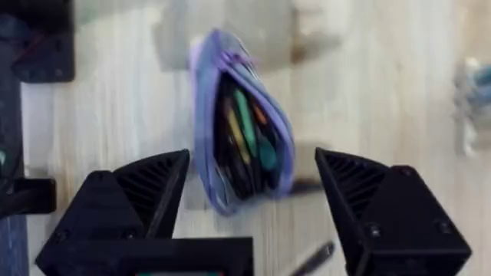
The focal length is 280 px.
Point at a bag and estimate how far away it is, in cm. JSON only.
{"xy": [222, 69], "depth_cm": 28.9}
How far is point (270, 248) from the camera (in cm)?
38.1
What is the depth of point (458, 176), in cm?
38.5
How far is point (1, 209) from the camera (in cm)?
31.5
